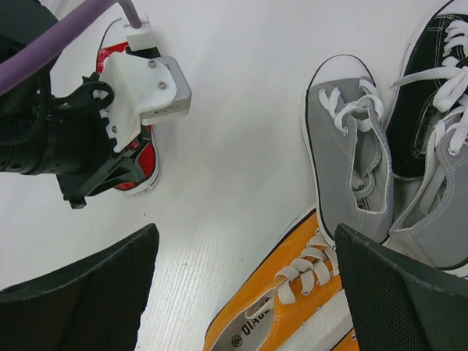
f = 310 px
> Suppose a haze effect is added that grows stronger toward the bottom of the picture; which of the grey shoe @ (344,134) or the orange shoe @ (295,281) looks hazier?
the orange shoe
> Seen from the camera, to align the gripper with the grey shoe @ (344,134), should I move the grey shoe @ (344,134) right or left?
left
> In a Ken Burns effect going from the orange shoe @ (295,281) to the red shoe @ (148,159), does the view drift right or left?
left
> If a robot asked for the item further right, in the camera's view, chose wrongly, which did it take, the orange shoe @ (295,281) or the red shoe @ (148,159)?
the red shoe
